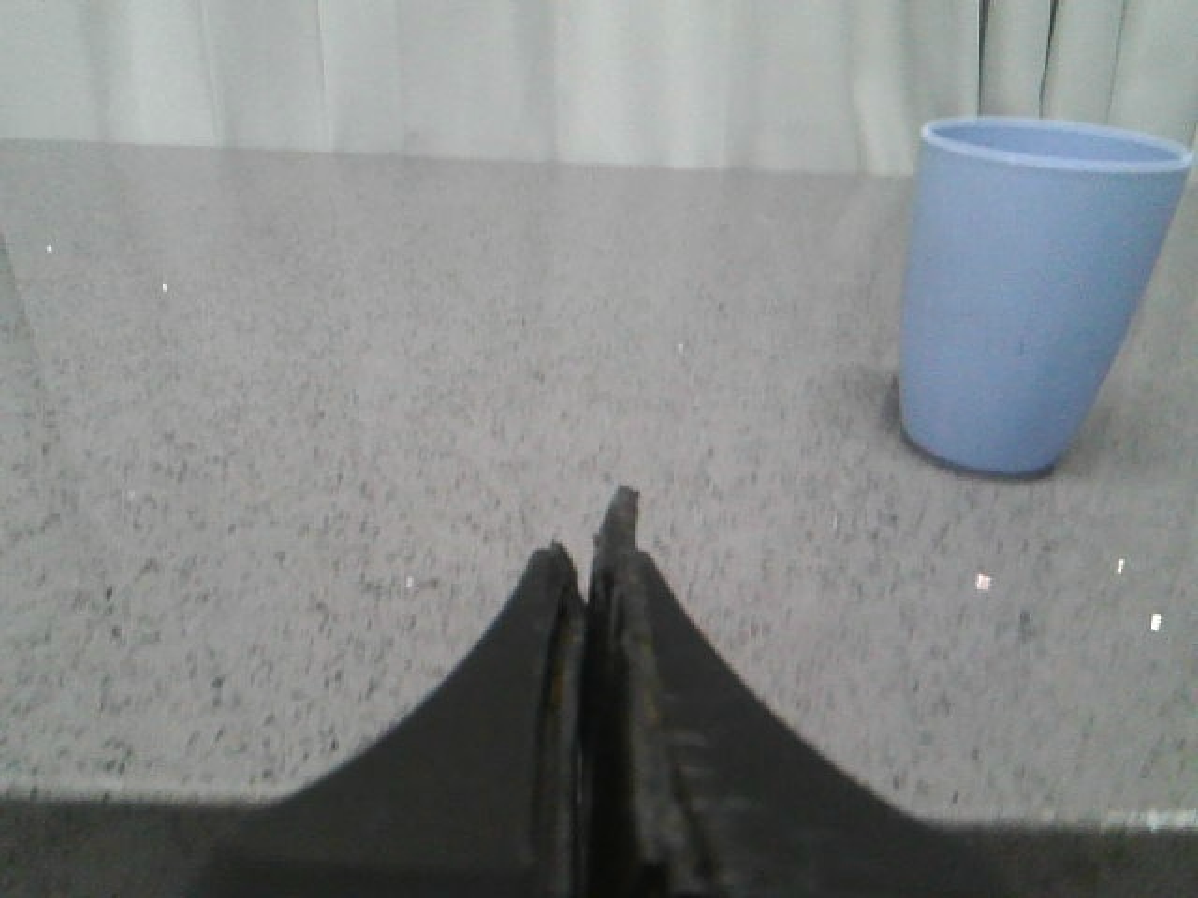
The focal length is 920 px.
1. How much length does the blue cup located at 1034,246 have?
Around 12.3cm
